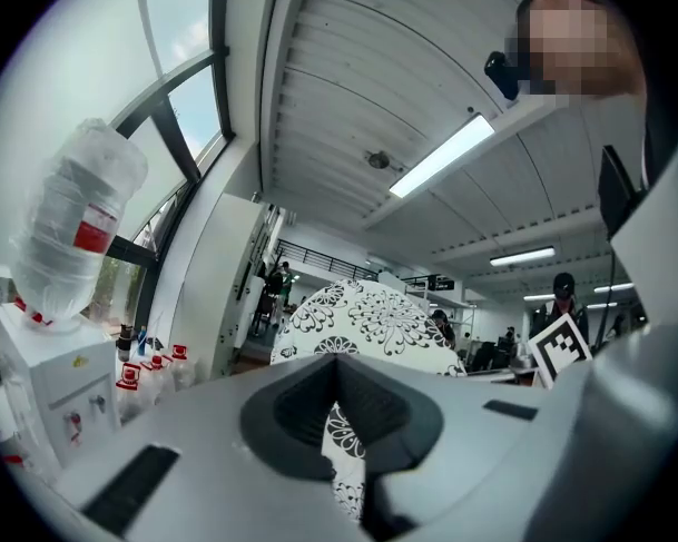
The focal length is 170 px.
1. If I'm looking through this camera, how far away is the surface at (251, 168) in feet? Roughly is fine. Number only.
6
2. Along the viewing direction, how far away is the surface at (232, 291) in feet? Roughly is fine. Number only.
4
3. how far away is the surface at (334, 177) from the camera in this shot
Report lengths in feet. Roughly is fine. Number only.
7
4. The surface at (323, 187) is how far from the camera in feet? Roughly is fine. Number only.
8
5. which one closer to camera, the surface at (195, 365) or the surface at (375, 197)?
surface at (195, 365)
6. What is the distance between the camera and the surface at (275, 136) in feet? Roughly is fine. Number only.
5
